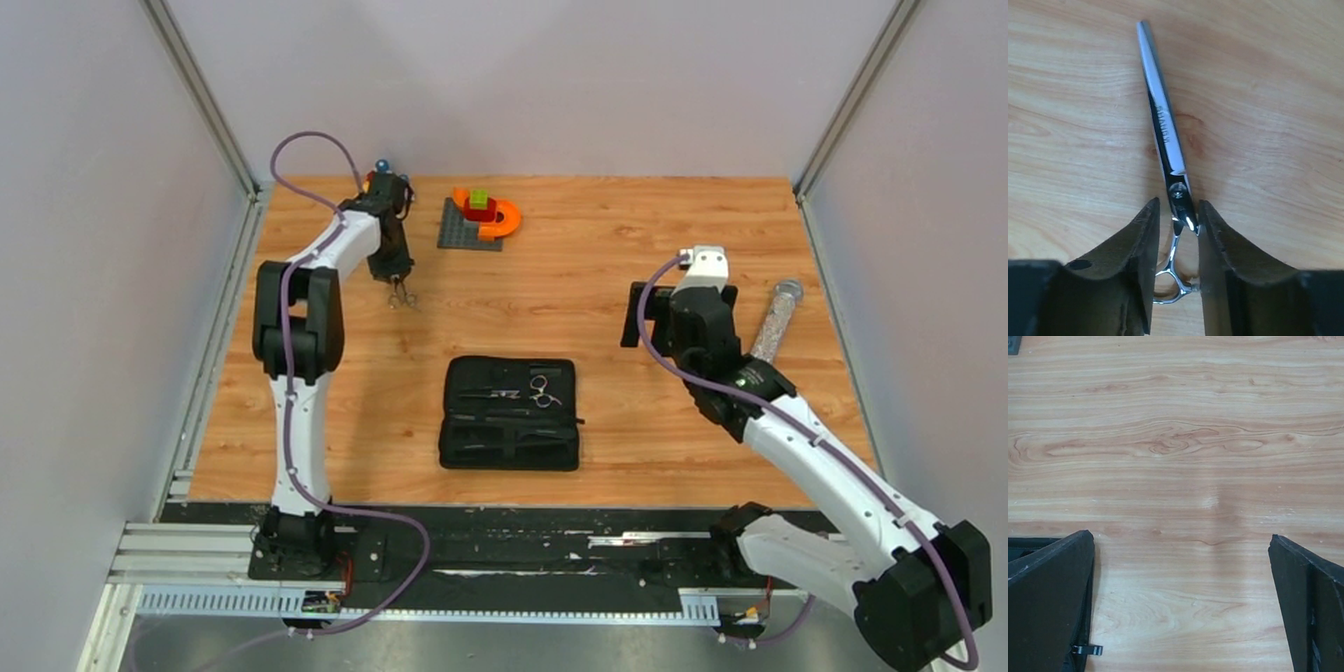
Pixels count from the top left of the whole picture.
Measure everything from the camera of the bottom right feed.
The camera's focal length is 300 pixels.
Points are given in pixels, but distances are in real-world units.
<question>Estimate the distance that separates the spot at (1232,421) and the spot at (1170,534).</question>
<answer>I'd say 15.0 centimeters.</answer>
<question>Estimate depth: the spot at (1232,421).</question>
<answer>Around 34.7 centimeters.</answer>
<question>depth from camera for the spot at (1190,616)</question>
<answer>It's roughly 30.5 centimeters from the lens.</answer>
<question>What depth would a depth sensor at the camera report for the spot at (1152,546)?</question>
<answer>The spot at (1152,546) sits about 32.6 centimeters away.</answer>
